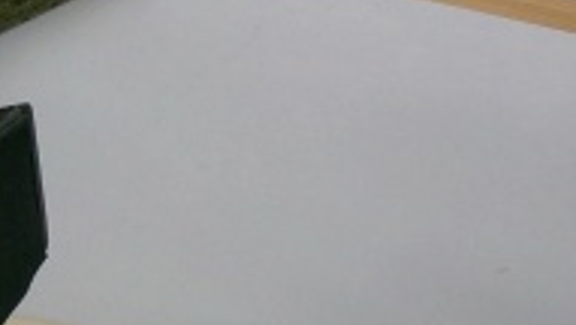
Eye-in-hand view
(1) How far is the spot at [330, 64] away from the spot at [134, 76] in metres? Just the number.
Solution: 0.132
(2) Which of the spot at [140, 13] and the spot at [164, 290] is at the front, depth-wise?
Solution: spot at [164, 290]
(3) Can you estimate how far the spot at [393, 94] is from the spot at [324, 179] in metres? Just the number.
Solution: 0.086
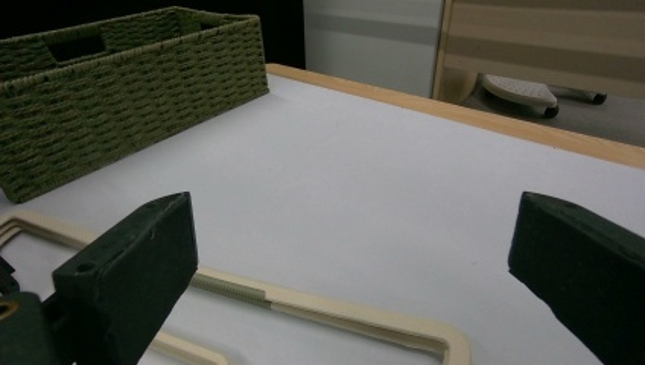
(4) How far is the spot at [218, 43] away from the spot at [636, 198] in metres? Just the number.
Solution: 0.514
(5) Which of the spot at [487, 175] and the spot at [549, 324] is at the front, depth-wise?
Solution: spot at [549, 324]
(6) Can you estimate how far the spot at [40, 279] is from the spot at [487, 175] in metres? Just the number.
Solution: 0.427
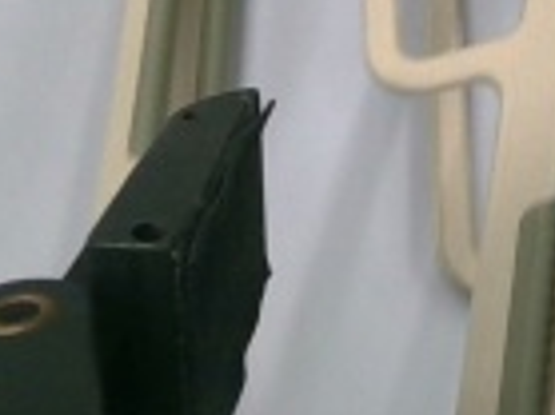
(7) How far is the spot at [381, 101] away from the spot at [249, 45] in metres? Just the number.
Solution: 0.033
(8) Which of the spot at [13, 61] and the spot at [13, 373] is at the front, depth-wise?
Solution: spot at [13, 373]
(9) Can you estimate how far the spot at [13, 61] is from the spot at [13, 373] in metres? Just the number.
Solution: 0.154
